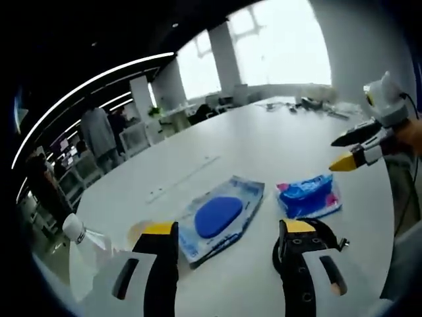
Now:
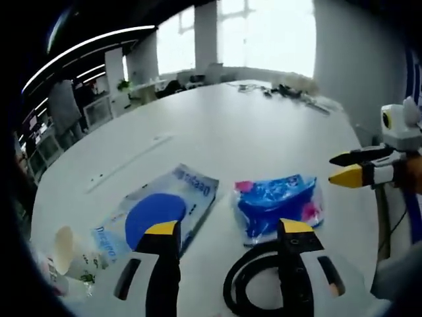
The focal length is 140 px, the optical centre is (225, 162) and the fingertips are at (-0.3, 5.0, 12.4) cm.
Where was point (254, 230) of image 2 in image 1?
[291, 214]
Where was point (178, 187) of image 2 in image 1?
[235, 191]
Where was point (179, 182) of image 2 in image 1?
[235, 188]
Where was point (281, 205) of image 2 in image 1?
[309, 195]
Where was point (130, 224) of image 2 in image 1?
[200, 220]
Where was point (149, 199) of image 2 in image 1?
[212, 202]
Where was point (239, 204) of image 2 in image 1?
[280, 196]
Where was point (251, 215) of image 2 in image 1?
[289, 203]
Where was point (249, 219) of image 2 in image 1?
[288, 206]
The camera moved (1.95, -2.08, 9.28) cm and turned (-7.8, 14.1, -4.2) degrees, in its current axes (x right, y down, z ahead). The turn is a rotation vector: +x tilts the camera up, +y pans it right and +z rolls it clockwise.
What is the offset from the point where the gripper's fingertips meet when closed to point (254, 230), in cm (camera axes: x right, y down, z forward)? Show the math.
Match in image 1: (291, 214)
Lens distortion: significant, but it mostly cancels in the depth
Corrected for the turn = (291, 214) rotated by (7.8, -14.1, 4.2) degrees = (248, 193)
Parallax in y = 193 − 230 = -37 px
Pixels from centre = 193 − 162 = 31 px
Depth = (focal length × move down − pixels from centre × move ahead) / parallax = (140 × (-2.08) − 31 × 9.28) / (-37) = (-291.2 − 287.68) / (-37) = -578.88 / (-37) = 15.6 cm
Right of the camera ≈ 3.6 cm
Down from the camera ≈ 8.4 cm
Offset = (right, down, depth) − fingertips = (3.6, 8.4, 15.6) − (-0.3, 5.0, 12.4) = (3.9, 3.4, 3.2) cm
If I closed now, would that point be between the fingertips? no
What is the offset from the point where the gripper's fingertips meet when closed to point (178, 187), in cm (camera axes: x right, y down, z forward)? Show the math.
Match in image 1: (235, 191)
Lens distortion: too large to triangulate
Estimated depth ≈ 22.7 cm
Right of the camera ≈ -8.0 cm
Down from the camera ≈ 4.1 cm
Offset = (right, down, depth) − fingertips = (-8.0, 4.1, 22.7) − (-0.3, 5.0, 12.4) = (-7.7, -0.9, 10.3) cm
If I closed now, would that point be between the fingertips? no
